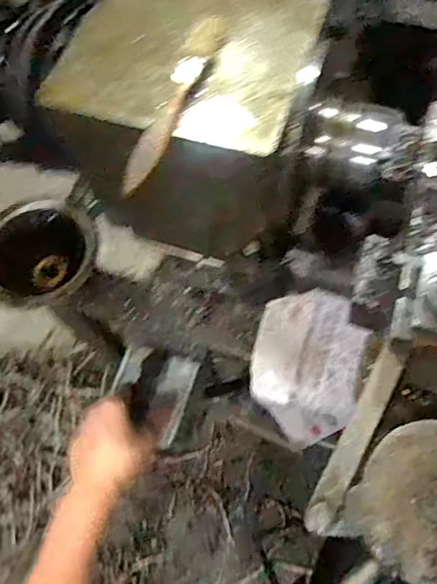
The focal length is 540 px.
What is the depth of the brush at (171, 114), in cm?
36.0
